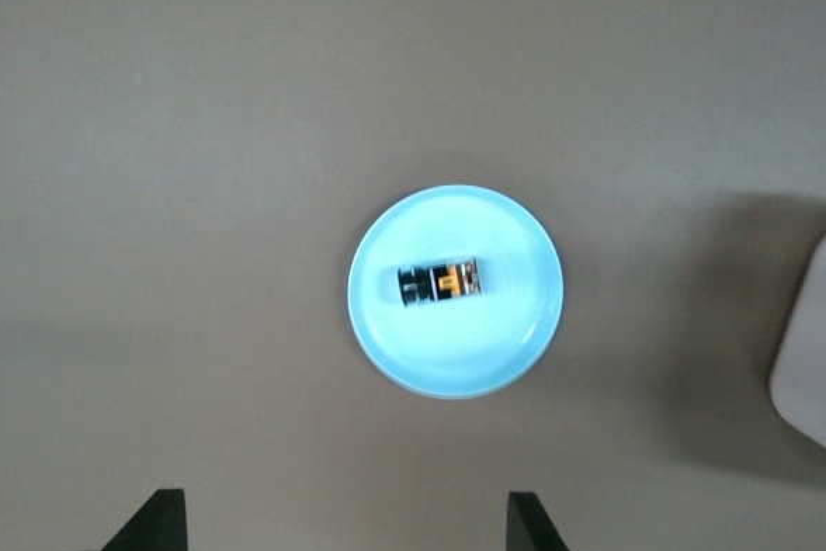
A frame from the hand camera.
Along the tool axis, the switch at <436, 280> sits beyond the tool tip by 0.29 m.
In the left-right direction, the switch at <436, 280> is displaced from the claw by 0.06 m to the right.
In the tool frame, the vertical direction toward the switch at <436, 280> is up.
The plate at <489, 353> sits 0.35 m from the gripper's fingertips.
